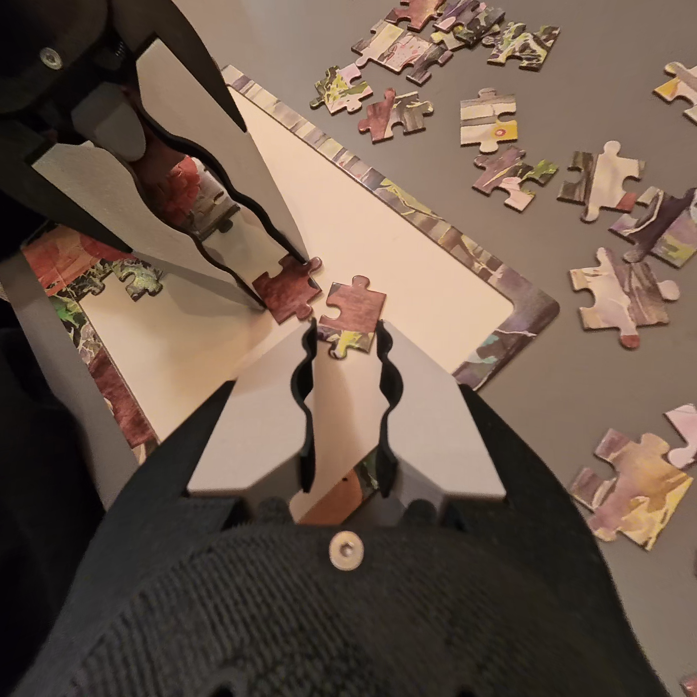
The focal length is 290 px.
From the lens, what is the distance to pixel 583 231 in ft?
0.490

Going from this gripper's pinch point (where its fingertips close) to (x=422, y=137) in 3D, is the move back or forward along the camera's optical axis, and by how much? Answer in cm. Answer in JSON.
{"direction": "forward", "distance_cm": 3.0}

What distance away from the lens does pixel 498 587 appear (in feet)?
0.150

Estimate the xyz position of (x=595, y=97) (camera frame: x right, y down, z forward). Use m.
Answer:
(0.140, -0.143, 0.166)

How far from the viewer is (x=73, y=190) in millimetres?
116

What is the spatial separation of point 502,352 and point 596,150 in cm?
12.5

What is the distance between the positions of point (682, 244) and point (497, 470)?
16.1cm

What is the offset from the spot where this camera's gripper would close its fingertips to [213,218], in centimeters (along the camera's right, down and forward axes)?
(-9.1, -7.3, 4.4)

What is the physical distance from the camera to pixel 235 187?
0.450 ft

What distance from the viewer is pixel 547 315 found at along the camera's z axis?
0.142m

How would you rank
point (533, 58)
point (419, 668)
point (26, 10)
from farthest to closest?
1. point (533, 58)
2. point (26, 10)
3. point (419, 668)

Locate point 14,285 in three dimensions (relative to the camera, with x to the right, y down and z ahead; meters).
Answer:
(-0.248, -0.047, 0.217)

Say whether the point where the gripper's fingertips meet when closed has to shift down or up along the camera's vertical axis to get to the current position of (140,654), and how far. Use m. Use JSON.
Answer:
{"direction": "down", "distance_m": 0.056}

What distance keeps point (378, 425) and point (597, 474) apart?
9.3 cm

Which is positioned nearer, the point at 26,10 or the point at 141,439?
the point at 26,10

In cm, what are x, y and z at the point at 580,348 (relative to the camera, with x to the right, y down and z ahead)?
(10.8, 0.0, 13.6)

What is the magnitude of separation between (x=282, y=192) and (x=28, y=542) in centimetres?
22.6

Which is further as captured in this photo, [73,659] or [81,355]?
[81,355]

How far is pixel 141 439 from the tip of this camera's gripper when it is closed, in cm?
13.6

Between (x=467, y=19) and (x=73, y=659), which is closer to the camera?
(x=73, y=659)

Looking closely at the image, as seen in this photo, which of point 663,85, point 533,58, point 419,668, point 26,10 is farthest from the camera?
point 533,58

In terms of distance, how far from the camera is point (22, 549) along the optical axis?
13.4cm

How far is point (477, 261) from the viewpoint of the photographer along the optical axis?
0.510ft

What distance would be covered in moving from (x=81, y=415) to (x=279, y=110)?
0.796 ft

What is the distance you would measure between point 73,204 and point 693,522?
0.897 ft

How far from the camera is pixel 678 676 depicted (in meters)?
0.103

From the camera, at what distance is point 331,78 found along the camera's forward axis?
20.9 cm
